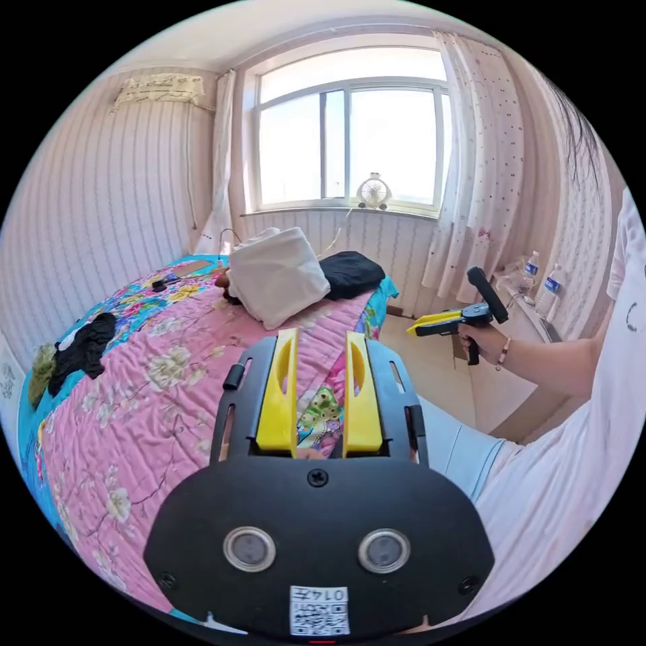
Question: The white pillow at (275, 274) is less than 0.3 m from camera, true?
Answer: no

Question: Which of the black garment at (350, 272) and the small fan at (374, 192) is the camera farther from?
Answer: the small fan

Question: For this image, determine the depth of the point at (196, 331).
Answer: 0.71 m

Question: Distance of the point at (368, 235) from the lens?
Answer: 1.70 m

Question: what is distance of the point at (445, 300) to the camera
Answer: 1.69 m

